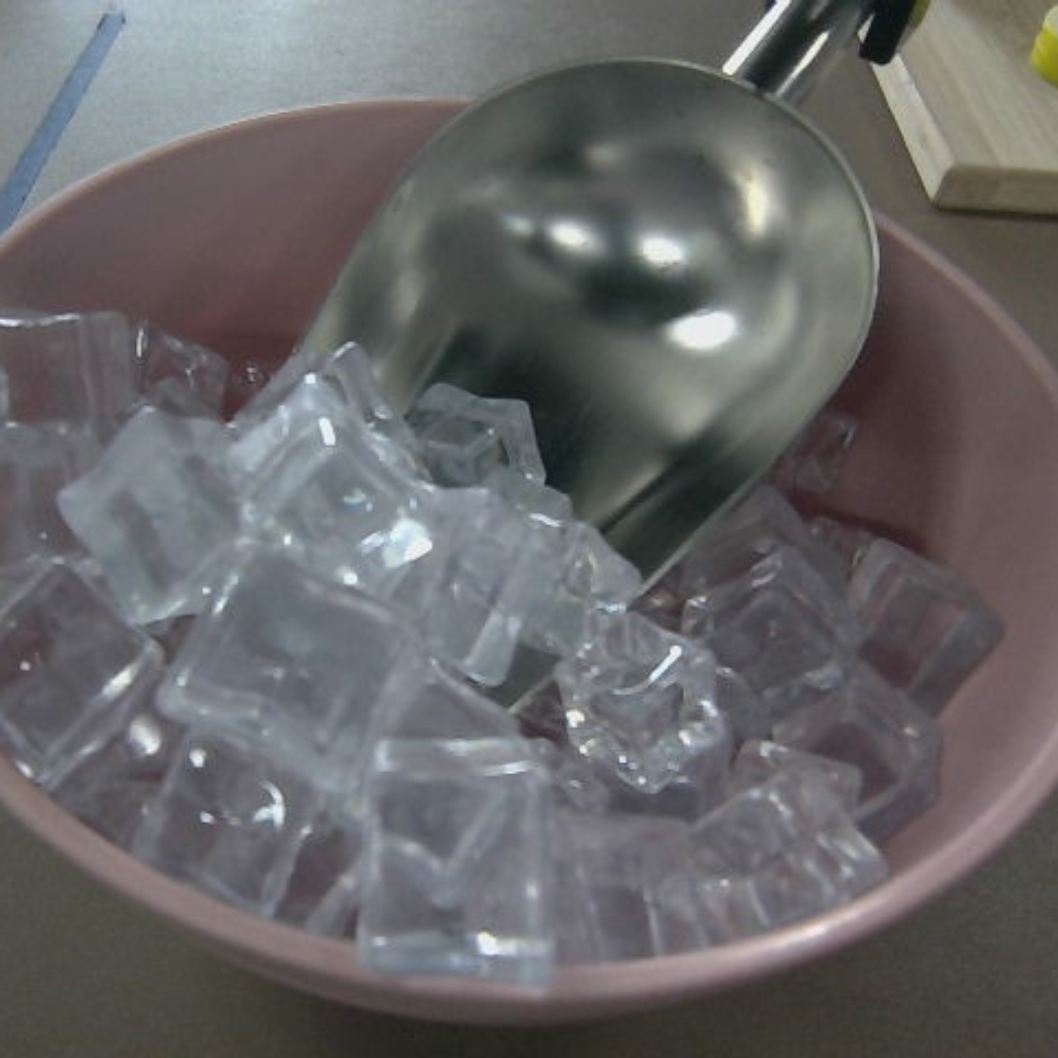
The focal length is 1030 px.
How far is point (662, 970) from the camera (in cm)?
12.2
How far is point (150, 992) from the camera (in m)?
0.201
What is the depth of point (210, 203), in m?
0.227
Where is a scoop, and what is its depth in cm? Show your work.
Pixel: (631, 247)
Edge pixels: (492, 95), (861, 343)
Size in the image = √((861 − 492)² + (343 − 95)²) = 445 px
Actual size ≈ 9.1 cm
Distance = focal length × actual size ÷ size in the image = 1030 × 9.1 ÷ 445 = 21.1 cm
